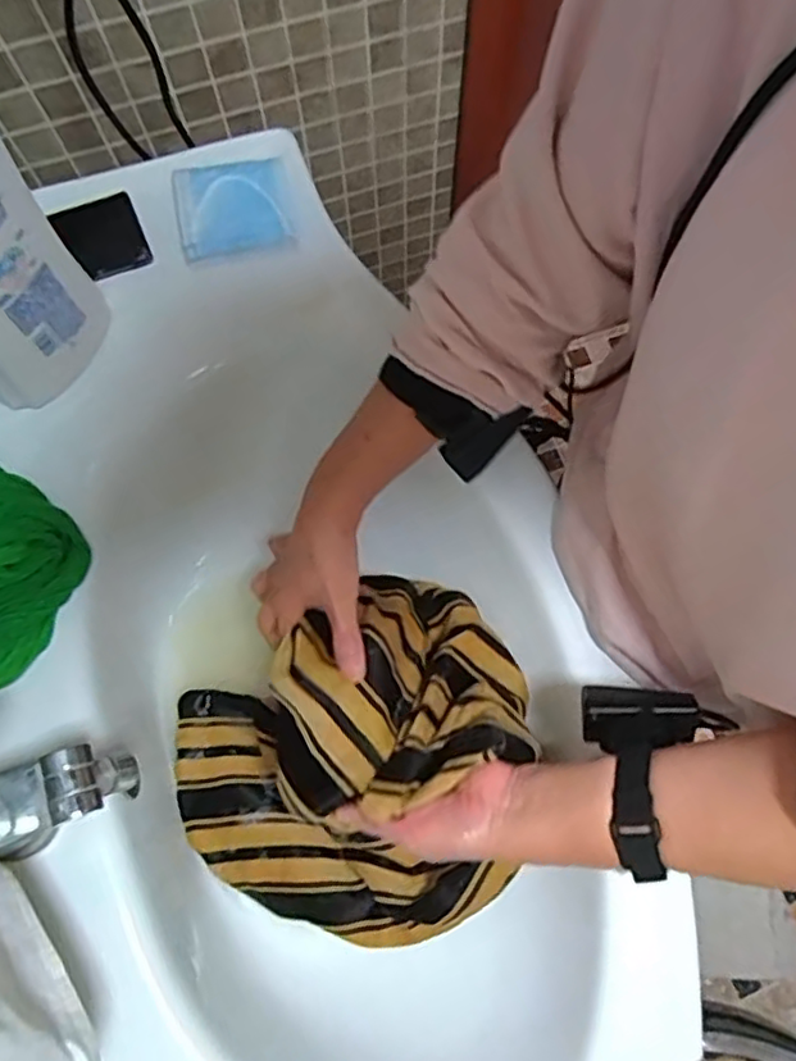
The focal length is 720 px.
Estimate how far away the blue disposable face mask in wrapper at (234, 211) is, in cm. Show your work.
Edge pixels: (177, 217), (291, 201)
True span ≈ 9.8 cm
Apparent span = sqrt((291 - 177)^2 + (217 - 201)^2) = 115 px
Distance = focal length * true span / apparent span = 720 * 9.8 / 115 = 61.4 cm
